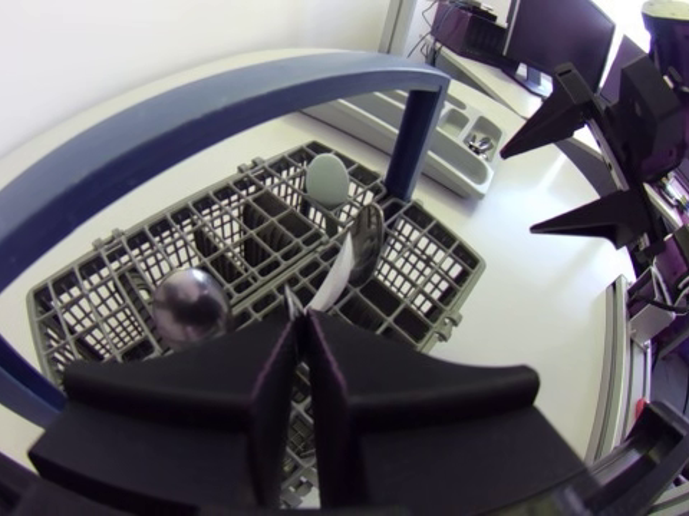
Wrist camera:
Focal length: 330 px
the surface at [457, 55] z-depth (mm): 1077
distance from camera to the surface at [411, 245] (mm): 179
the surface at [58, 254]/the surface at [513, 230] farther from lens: surface at [513, 230]
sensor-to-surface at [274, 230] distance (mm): 171
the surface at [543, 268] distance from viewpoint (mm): 378
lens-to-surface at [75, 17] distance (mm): 276
